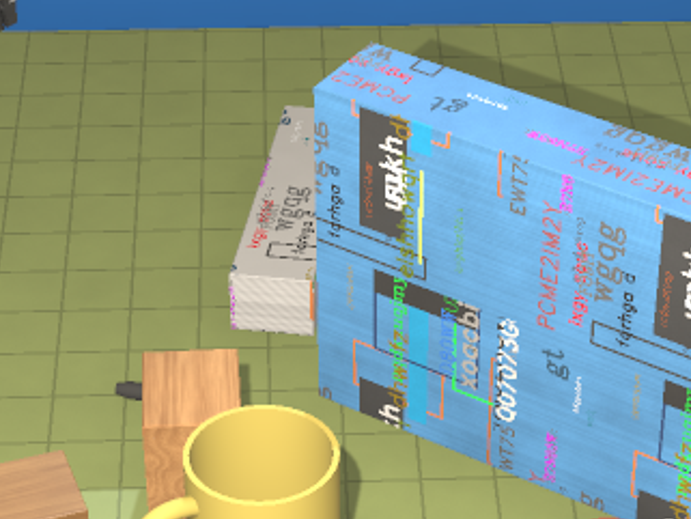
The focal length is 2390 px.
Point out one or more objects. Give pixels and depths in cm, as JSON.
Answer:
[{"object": "box", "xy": [280, 237], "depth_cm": 135.4}]

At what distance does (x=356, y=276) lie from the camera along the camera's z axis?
1234 millimetres

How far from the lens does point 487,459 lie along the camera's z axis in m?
1.25

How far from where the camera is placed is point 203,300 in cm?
136.9

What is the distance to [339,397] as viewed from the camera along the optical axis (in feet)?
4.23

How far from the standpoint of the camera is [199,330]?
1346 mm

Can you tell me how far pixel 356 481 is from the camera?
4.067 ft
